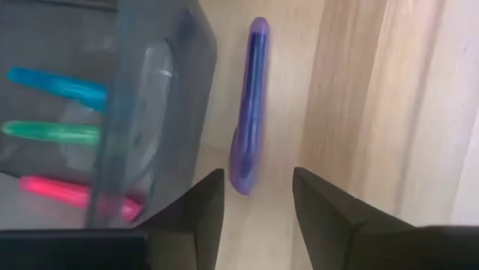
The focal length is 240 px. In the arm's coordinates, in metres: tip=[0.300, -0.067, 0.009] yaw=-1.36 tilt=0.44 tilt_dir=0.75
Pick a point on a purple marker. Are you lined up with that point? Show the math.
Purple marker: pixel (245, 156)
Going straight down, the gripper lands at: (266, 171)
Gap right in the picture ≈ -0.010 m
Gap up in the picture ≈ 0.008 m
Picture right, in the arm's axes = (cos(yaw), sin(yaw)) = (cos(-1.36), sin(-1.36)) = (0.209, -0.978)
Picture up, in the arm's axes = (-sin(yaw), cos(yaw)) = (0.978, 0.209)
Move = gap right * picture right + gap up * picture up = -0.010 * (0.209, -0.978) + 0.008 * (0.978, 0.209) = (0.006, 0.011) m
Target = tip + move = (0.300, -0.067) + (0.006, 0.011) = (0.306, -0.056) m
Length of the move = sqrt(0.006^2 + 0.011^2) = 0.013 m
Lined up (within 0.02 m)? 0.013 < 0.02, so yes
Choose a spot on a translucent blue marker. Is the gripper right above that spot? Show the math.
Translucent blue marker: pixel (84, 91)
Going straight down, the gripper lands at: (266, 171)
Gap right in the picture ≈ -0.098 m
Gap up in the picture ≈ 0.043 m
Picture right, in the arm's axes = (cos(yaw), sin(yaw)) = (cos(-1.36), sin(-1.36)) = (0.209, -0.978)
Picture up, in the arm's axes = (-sin(yaw), cos(yaw)) = (0.978, 0.209)
Move = gap right * picture right + gap up * picture up = -0.098 * (0.209, -0.978) + 0.043 * (0.978, 0.209) = (0.022, 0.105) m
Target = tip + move = (0.300, -0.067) + (0.022, 0.105) = (0.322, 0.038) m
Length of the move = sqrt(0.022^2 + 0.105^2) = 0.107 m
Lined up (within 0.02 m)? 0.107 >= 0.02, so no
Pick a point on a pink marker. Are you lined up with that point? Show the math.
Pink marker: pixel (70, 193)
Going straight down, the gripper lands at: (266, 171)
Gap right in the picture ≈ -0.115 m
Gap up in the picture ≈ -0.015 m
Picture right, in the arm's axes = (cos(yaw), sin(yaw)) = (cos(-1.36), sin(-1.36)) = (0.209, -0.978)
Picture up, in the arm's axes = (-sin(yaw), cos(yaw)) = (0.978, 0.209)
Move = gap right * picture right + gap up * picture up = -0.115 * (0.209, -0.978) + (-0.015) * (0.978, 0.209) = (-0.039, 0.109) m
Target = tip + move = (0.300, -0.067) + (-0.039, 0.109) = (0.261, 0.042) m
Length of the move = sqrt((-0.039)^2 + 0.109^2) = 0.116 m
Lined up (within 0.02 m)? 0.116 >= 0.02, so no
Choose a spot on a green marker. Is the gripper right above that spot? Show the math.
Green marker: pixel (60, 133)
Going straight down, the gripper lands at: (266, 171)
Gap right in the picture ≈ -0.118 m
Gap up in the picture ≈ 0.020 m
Picture right, in the arm's axes = (cos(yaw), sin(yaw)) = (cos(-1.36), sin(-1.36)) = (0.209, -0.978)
Picture up, in the arm's axes = (-sin(yaw), cos(yaw)) = (0.978, 0.209)
Move = gap right * picture right + gap up * picture up = -0.118 * (0.209, -0.978) + 0.020 * (0.978, 0.209) = (-0.005, 0.120) m
Target = tip + move = (0.300, -0.067) + (-0.005, 0.120) = (0.295, 0.053) m
Length of the move = sqrt((-0.005)^2 + 0.120^2) = 0.120 m
Lined up (within 0.02 m)? 0.120 >= 0.02, so no
